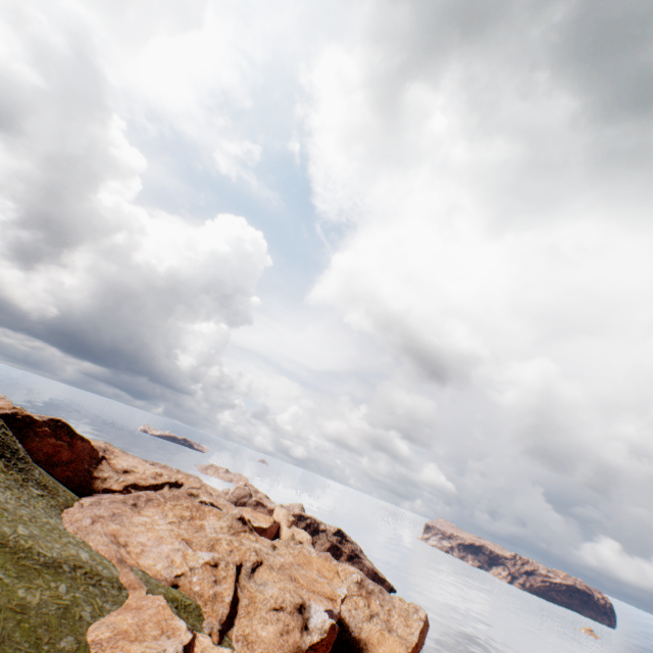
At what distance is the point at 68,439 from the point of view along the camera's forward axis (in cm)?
5338

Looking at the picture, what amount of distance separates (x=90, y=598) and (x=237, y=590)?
733 inches

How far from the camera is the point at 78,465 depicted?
53875 mm

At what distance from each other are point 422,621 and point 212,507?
1676 inches

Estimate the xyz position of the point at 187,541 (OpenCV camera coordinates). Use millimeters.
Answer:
(-18915, 29170, 44344)

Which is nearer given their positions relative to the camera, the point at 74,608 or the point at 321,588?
the point at 74,608

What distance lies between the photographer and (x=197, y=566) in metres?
36.4

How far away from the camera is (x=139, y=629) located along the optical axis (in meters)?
20.5

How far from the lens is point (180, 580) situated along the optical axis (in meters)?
34.0

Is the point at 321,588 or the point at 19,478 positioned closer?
the point at 19,478

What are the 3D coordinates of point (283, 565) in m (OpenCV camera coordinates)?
(-6.29, 34.72, 47.38)

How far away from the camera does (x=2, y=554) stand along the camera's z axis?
20.3 metres

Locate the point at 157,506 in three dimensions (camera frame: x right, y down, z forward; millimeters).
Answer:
(-26716, 28492, 51656)

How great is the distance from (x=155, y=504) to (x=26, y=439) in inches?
816

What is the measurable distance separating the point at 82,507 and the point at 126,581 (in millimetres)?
17338

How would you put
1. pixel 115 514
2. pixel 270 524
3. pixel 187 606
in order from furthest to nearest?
1. pixel 270 524
2. pixel 115 514
3. pixel 187 606

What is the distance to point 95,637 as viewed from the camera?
18.7m

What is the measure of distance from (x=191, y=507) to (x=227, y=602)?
1136 inches

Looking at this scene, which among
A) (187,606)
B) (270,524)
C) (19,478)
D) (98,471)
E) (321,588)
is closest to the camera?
(187,606)

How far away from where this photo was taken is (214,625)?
29594 mm

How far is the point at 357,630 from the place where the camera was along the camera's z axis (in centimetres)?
5278

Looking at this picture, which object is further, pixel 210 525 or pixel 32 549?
pixel 210 525

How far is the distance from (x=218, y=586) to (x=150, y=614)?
15.0 m
